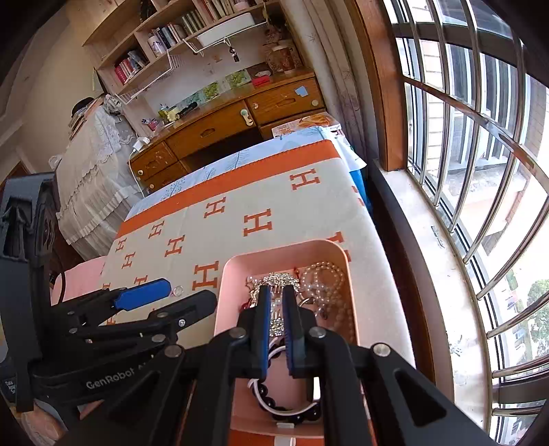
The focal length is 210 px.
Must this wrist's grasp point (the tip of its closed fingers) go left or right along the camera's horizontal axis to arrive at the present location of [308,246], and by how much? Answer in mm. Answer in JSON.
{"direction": "right", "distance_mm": 33}

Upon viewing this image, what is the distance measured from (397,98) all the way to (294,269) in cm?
70.6

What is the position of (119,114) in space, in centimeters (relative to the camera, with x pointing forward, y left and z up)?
(94.5, 105.9, 82.6)

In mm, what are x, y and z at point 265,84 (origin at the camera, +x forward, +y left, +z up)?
(786, 46, 702)

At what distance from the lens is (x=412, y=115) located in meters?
0.54

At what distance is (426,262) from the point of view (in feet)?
1.62

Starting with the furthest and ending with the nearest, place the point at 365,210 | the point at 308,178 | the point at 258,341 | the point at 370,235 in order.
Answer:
the point at 308,178 → the point at 365,210 → the point at 370,235 → the point at 258,341

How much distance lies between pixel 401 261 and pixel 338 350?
32.82 inches

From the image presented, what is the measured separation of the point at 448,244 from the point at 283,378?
62.9cm

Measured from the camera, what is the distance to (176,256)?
0.34m

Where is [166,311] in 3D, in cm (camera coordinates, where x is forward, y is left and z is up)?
(10.9, 6.6, -4.5)

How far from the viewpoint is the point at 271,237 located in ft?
0.94

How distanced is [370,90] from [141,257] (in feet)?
2.92

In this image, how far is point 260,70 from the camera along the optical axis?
1056 mm

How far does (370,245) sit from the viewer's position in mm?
223

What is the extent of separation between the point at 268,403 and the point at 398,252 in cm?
81.4

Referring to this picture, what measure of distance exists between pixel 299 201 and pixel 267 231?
2.63 inches

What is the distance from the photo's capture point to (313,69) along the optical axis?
0.68m

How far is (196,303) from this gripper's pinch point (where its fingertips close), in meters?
0.06

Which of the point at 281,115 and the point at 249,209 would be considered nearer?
the point at 249,209

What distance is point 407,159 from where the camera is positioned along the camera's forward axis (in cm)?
68.9

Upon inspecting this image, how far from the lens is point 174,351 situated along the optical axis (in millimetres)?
64

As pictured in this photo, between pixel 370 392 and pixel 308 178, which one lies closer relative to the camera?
pixel 370 392

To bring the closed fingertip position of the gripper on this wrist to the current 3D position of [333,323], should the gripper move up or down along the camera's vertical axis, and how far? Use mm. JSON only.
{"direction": "down", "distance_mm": 46}

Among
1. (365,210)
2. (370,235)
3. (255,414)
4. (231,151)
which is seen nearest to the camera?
(255,414)

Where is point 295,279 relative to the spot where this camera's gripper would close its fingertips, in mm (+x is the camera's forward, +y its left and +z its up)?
(84, -19, -8)

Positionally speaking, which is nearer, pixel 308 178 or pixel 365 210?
pixel 365 210
